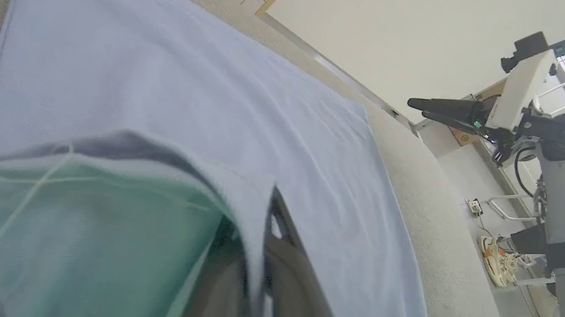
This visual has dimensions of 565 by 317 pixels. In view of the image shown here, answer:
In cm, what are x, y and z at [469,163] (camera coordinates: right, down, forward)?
(151.1, 4.4, 288.3)

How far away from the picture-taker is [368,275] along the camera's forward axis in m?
0.32

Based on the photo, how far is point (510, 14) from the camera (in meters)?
1.32

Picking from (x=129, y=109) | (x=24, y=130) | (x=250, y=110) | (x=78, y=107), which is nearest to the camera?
(x=24, y=130)

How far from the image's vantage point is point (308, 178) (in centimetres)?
31.2

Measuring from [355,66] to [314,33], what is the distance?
0.27m

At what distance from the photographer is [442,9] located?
4.149 ft

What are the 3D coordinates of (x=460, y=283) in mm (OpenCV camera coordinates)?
(249, 176, 489)

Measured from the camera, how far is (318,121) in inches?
15.07

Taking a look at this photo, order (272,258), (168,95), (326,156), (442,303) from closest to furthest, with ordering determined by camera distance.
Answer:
(272,258), (168,95), (326,156), (442,303)

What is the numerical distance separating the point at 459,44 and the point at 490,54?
174 mm

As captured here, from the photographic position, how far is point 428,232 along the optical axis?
0.48m

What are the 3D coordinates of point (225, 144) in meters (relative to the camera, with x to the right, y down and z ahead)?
(-0.043, -0.011, 0.250)

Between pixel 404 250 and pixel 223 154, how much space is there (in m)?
0.25

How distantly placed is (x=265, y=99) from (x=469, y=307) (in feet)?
1.36

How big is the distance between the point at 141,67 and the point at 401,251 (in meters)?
0.33

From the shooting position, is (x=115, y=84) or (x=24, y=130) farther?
(x=115, y=84)

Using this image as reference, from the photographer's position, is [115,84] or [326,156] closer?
[115,84]

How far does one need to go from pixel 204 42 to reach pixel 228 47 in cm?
3.2

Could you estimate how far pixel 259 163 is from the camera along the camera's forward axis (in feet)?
0.88

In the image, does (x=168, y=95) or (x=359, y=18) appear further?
(x=359, y=18)

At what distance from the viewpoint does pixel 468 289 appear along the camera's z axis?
512 mm

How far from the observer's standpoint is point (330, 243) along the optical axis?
29.3cm
